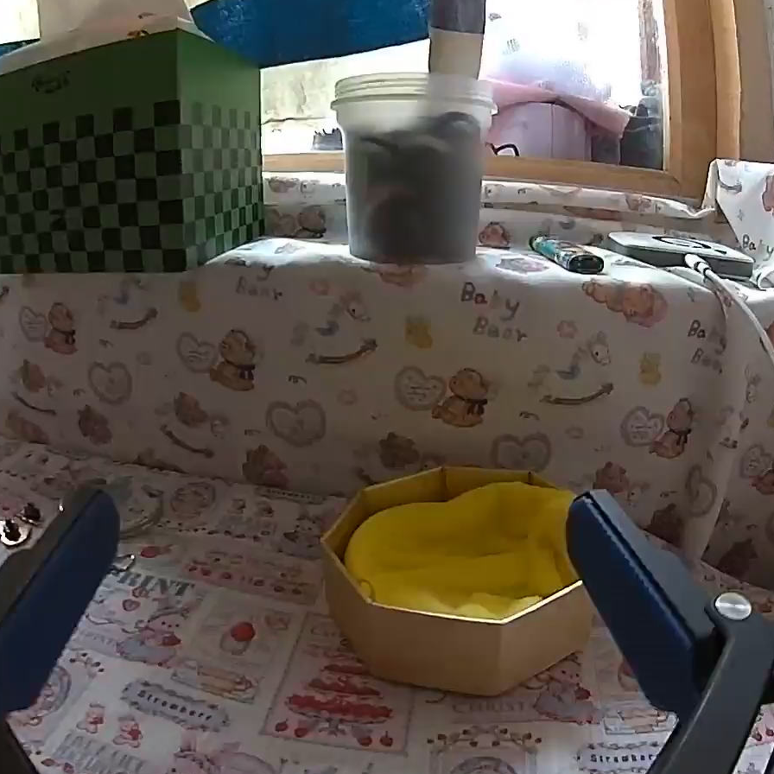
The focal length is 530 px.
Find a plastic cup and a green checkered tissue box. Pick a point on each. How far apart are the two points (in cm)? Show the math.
Plastic cup: at (413, 129), depth ≈ 26.1 cm
Green checkered tissue box: at (120, 155), depth ≈ 25.3 cm
Offset in the image plane ≈ 15.6 cm
Depth offset = 26.1 − 25.3 = 0.8 cm
Straight-line distance = √(offset in the image plane² + depth offset²) = √(15.6² + 0.8²) = 15.6 cm
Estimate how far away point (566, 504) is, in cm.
21.0
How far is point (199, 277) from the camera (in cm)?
29.1
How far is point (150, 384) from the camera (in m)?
0.322
